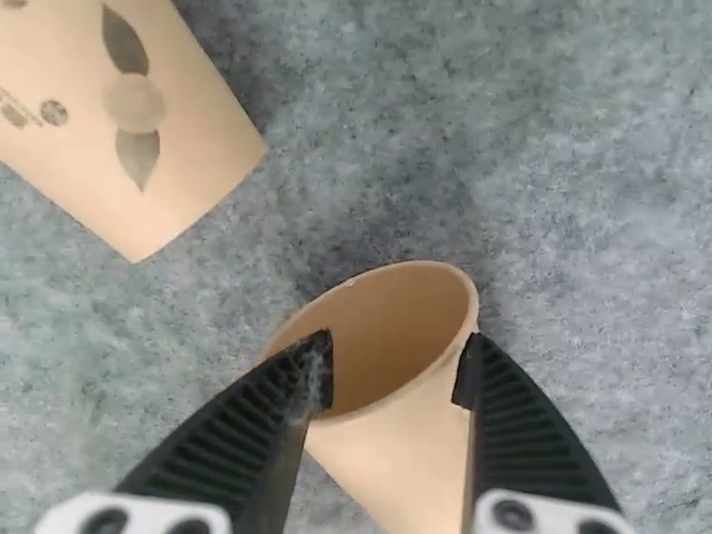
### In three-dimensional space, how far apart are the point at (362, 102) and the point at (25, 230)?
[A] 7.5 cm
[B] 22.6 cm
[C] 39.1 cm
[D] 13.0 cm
D

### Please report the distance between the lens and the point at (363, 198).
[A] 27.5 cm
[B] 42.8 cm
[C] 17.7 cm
C

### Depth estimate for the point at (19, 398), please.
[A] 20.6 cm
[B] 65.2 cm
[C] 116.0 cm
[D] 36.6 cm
A

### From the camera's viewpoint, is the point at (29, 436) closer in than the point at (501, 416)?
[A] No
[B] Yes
A

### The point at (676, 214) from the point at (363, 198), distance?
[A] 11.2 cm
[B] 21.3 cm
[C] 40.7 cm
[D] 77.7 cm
A

